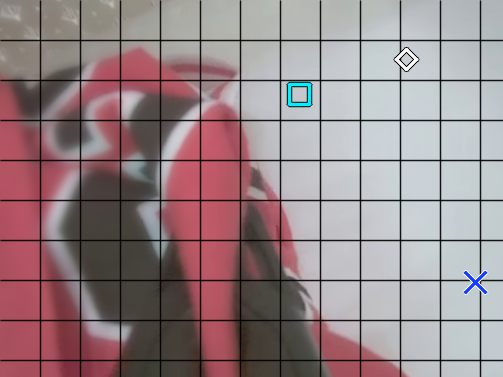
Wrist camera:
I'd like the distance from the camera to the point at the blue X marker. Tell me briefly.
About 18.8 cm from the camera.

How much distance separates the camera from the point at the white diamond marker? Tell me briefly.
Estimated at 17.0 cm.

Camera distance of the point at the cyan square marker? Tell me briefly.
17.0 cm.

